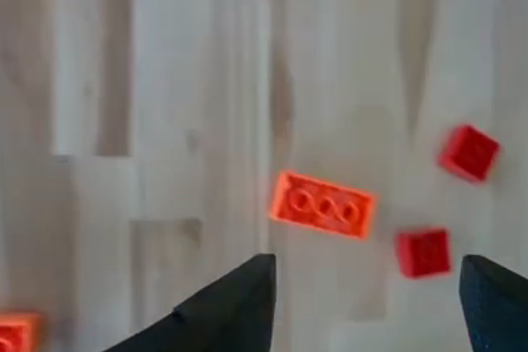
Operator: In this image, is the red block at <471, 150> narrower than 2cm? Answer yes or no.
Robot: no
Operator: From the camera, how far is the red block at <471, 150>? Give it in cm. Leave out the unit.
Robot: 33.6
